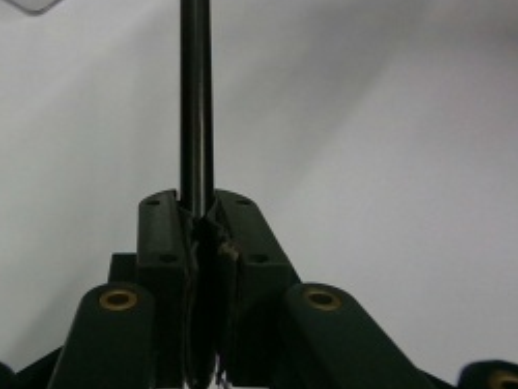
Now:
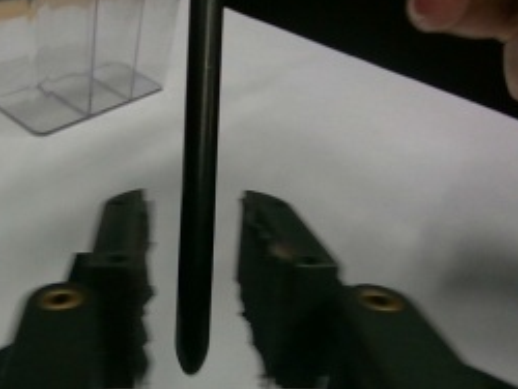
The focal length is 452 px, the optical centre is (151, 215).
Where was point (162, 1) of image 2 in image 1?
out of view
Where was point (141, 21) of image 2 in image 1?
out of view
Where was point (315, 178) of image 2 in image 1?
[350, 22]
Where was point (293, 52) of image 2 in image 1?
out of view
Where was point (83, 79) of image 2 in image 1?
out of view
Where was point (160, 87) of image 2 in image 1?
out of view
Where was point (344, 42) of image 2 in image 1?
out of view
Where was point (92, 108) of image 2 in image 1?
out of view
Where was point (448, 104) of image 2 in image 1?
out of view
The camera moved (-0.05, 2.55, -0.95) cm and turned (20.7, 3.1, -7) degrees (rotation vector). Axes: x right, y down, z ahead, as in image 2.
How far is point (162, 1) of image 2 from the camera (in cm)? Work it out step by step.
In image 1: out of view, so can't triangulate
Depth by eye ≈ 30.6 cm
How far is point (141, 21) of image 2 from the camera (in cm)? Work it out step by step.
In image 1: out of view, so can't triangulate
Depth by eye ≈ 30.0 cm
